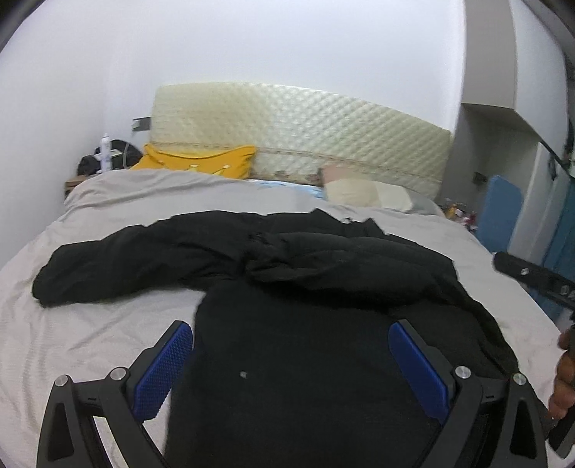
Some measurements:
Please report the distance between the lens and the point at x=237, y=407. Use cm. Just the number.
18.7
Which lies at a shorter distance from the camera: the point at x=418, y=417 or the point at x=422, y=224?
point at x=418, y=417
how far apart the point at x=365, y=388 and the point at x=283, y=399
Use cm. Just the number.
9.3
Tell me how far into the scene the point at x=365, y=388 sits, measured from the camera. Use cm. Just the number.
21.4
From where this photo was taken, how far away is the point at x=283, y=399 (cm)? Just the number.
20.1
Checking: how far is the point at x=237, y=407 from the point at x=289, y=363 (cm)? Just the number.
8.1
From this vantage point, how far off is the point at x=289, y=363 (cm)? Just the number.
24.5
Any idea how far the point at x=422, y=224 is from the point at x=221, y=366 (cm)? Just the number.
89.3
